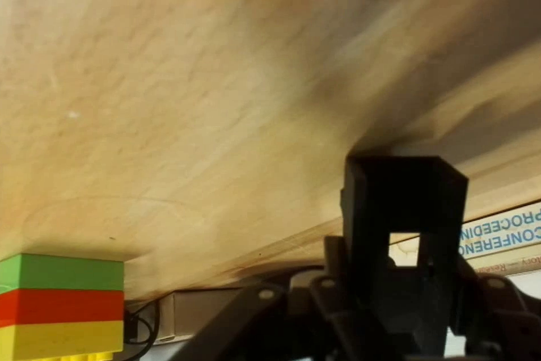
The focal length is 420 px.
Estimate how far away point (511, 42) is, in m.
0.102
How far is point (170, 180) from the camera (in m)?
0.159
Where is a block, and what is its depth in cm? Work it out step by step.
Pixel: (34, 271)
Edges: (57, 256), (58, 289)
Size in the image = sqrt((58 - 57)**2 + (289 - 256)**2) = 33 px
Real size ~ 1.9 cm
Distance = focal length * real size / size in the image = 420 * 1.9 / 33 = 24.2 cm
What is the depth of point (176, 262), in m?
0.308
